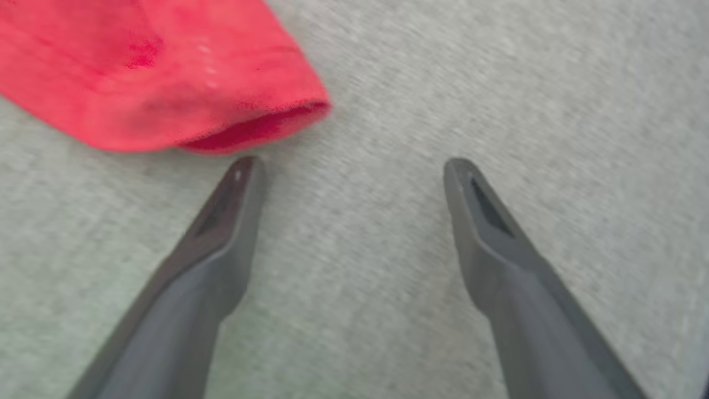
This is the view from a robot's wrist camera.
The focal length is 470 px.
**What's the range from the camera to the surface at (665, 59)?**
around 11.7cm

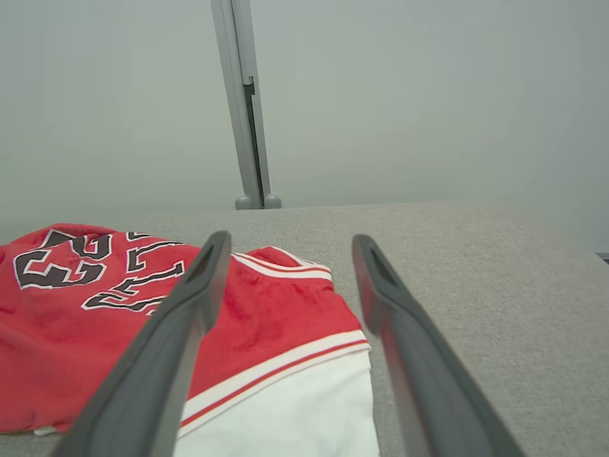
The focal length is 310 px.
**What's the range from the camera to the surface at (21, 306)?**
around 24.1cm

